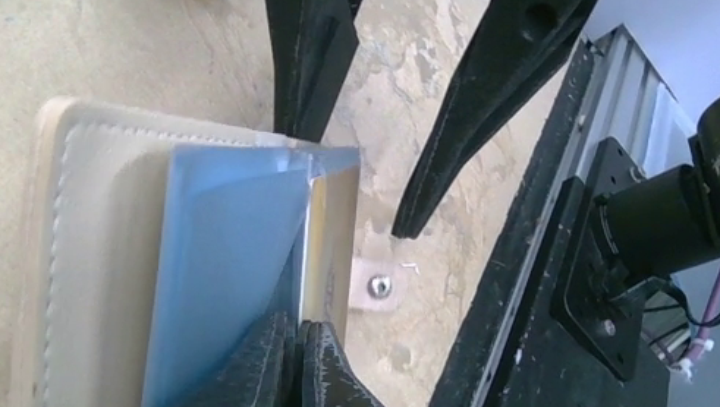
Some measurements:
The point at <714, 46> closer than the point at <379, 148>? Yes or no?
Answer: No
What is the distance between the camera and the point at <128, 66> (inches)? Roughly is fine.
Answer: The camera is 10 inches from the point at <128, 66>.
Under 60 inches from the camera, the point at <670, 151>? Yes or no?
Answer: Yes
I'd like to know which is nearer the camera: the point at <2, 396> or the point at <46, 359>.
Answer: Pretty sure it's the point at <46, 359>.
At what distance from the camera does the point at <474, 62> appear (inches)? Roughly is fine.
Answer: Somewhere near 6 inches.
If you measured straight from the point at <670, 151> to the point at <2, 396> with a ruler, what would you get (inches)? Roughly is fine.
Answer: Approximately 23 inches.
